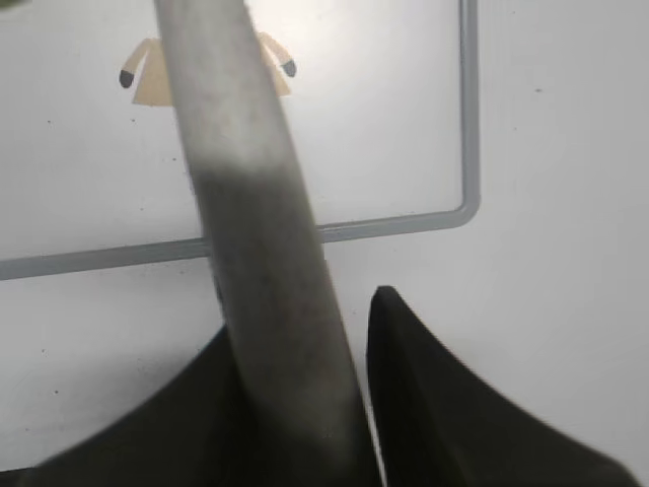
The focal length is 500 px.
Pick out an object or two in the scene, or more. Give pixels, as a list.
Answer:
- grey knife handle (244, 183)

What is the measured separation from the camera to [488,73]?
0.693 feet

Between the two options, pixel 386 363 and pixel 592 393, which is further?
pixel 592 393

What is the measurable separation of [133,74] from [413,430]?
0.563ft

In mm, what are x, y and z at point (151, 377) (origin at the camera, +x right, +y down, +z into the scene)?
(-78, 68, 223)

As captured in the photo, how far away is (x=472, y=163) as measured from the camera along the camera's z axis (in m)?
0.214

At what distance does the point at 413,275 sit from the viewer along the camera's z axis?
0.747 ft

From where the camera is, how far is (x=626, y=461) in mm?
262

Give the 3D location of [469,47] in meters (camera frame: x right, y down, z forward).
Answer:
(0.058, -0.072, 0.204)

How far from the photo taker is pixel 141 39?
0.190m

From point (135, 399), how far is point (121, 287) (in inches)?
2.06

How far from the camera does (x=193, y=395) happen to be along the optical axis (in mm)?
76

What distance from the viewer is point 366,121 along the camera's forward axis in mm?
206

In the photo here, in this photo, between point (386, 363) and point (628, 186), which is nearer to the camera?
point (386, 363)

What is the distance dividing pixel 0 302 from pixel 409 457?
199 millimetres

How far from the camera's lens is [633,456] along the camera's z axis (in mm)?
262

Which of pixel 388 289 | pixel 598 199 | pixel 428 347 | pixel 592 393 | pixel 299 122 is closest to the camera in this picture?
pixel 428 347

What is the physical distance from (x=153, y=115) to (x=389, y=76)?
0.095m
